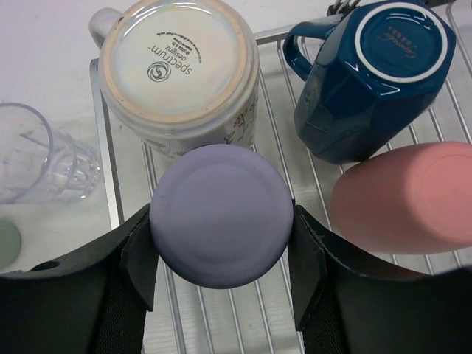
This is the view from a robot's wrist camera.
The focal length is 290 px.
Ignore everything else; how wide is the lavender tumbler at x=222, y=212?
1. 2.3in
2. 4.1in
1
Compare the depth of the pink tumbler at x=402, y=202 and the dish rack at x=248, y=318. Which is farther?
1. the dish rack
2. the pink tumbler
1
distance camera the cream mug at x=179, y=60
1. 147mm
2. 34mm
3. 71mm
1
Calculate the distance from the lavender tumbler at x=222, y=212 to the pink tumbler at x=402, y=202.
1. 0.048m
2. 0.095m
2
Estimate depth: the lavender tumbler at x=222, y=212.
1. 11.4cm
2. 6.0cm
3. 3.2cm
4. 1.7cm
1
